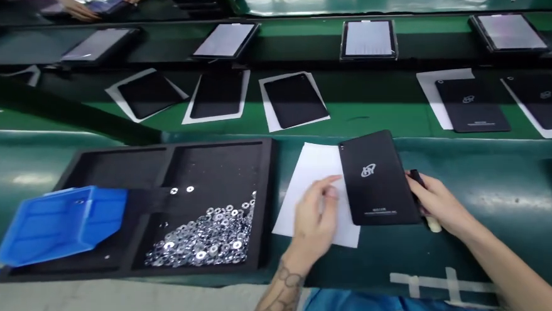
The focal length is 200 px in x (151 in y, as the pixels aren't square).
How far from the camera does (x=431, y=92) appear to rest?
380 mm

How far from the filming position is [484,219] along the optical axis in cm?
28.8

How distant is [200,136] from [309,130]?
26.0cm

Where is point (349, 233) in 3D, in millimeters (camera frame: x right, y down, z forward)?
(131, 186, 366)

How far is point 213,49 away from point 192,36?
556mm

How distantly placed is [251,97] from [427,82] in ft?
1.586

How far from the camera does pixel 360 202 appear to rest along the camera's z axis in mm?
354

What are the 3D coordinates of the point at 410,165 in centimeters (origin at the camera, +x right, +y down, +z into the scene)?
(25.9, 3.4, 34.2)

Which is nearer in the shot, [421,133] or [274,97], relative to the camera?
[421,133]

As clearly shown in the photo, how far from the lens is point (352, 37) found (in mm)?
491

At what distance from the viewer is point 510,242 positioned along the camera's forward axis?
0.884 feet

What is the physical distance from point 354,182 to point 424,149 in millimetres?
174

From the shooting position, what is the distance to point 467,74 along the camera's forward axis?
1.156ft

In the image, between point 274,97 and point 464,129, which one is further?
point 274,97

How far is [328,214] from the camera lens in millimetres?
306

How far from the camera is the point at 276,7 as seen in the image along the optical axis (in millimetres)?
1654

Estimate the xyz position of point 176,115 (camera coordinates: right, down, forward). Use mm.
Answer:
(-257, -149, 631)

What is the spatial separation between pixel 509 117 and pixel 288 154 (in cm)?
52.6

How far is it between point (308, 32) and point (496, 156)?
0.693m

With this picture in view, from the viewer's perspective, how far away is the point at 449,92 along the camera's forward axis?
36.3cm
